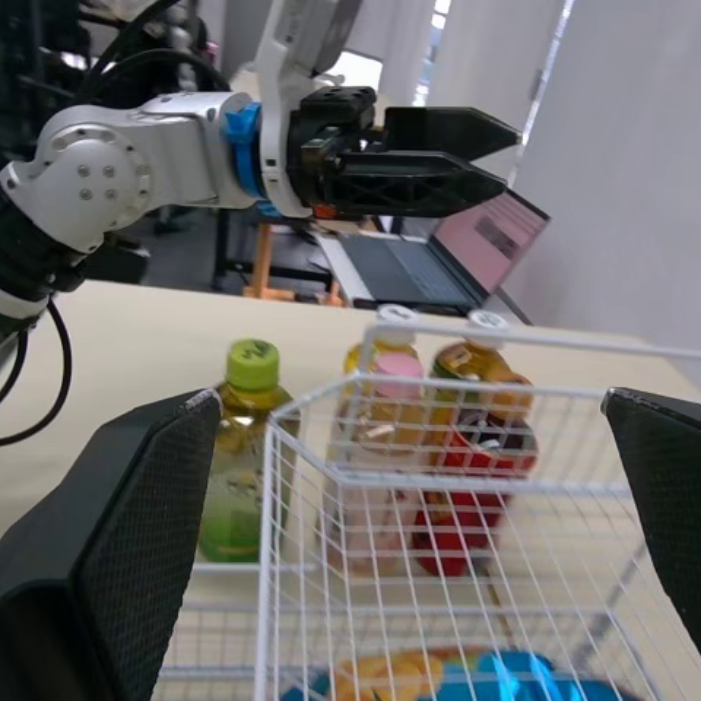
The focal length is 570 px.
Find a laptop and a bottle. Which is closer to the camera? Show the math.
Laptop: pixel (447, 273), depth ≈ 120.3 cm
Bottle: pixel (251, 393), depth ≈ 31.8 cm
Compare the depths: 31.8 < 120.3
Answer: bottle
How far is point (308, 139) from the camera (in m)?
0.26
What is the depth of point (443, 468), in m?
0.34
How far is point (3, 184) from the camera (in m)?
0.28
